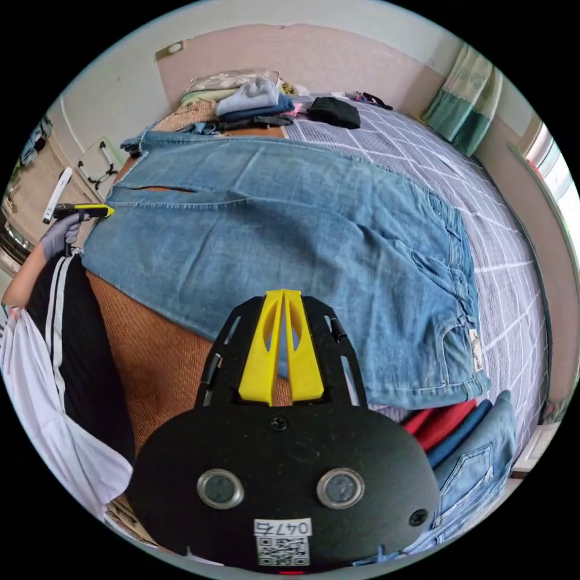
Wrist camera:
What distance separates the spot at pixel (250,218) from the camera? (in inches) A rough figure will do. Number only. 12
Hey, which is nearer the camera, the spot at pixel (173,323) or the spot at pixel (308,386)? spot at pixel (308,386)
Which is closer to where the photo was taken from, the spot at pixel (180,234) or the spot at pixel (196,339)? spot at pixel (196,339)
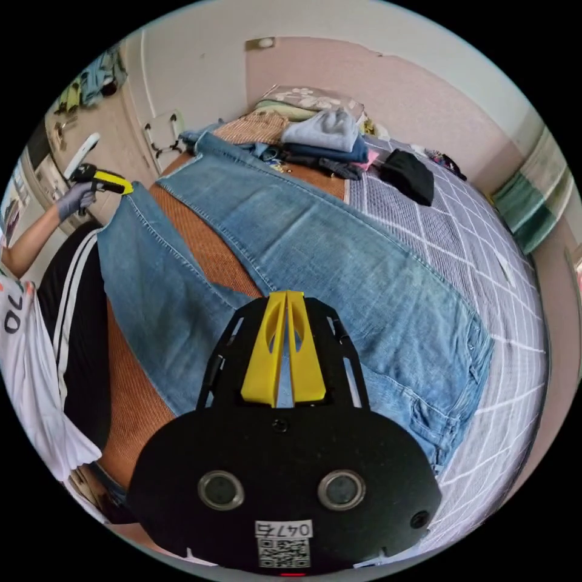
What distance separates the spot at pixel (409,417) from the camera? (in inches) A rough figure will do. Number only. 9
Hey, which is nearer the camera, the spot at pixel (433,295) or the spot at pixel (357,189)? spot at pixel (433,295)
Which is closer to where the photo was taken from, the spot at pixel (376,250) or the spot at pixel (250,366)? spot at pixel (250,366)
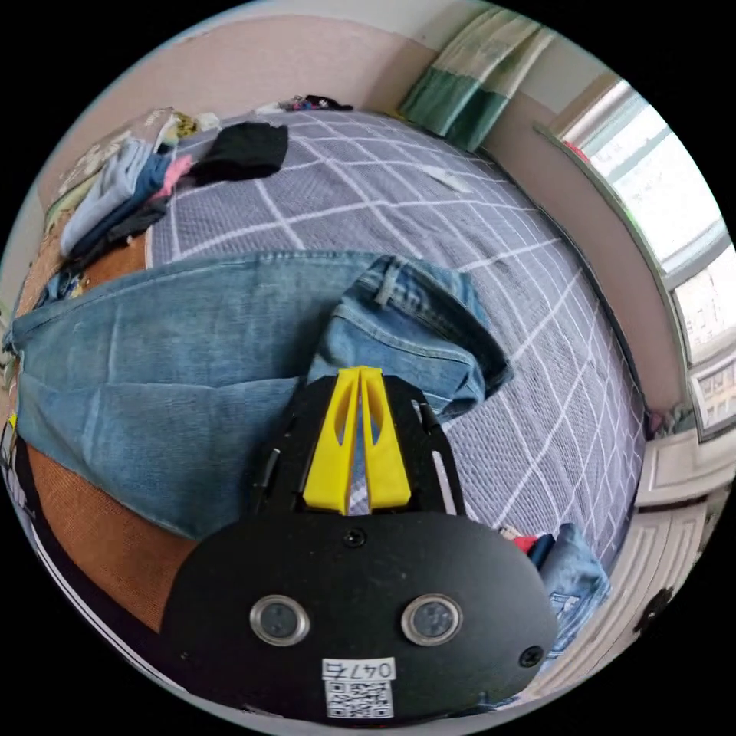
What distance separates the spot at pixel (255,300) from the camera? (in inches) A rough figure will do. Number only. 10
Hey, which is nearer the camera, the spot at pixel (213,321) or the spot at pixel (536,226)? spot at pixel (213,321)
Which is closer to where the photo was taken from, the spot at pixel (206,297) or the spot at pixel (328,234)? spot at pixel (206,297)
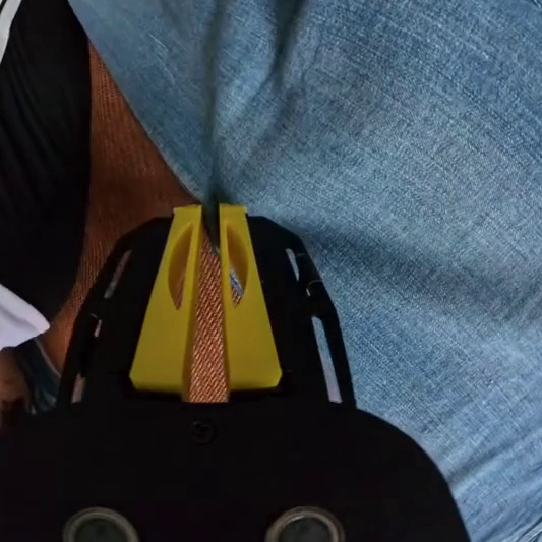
What distance separates the spot at pixel (287,460) from the camera? (in inches) A rough figure will do. Number only. 2
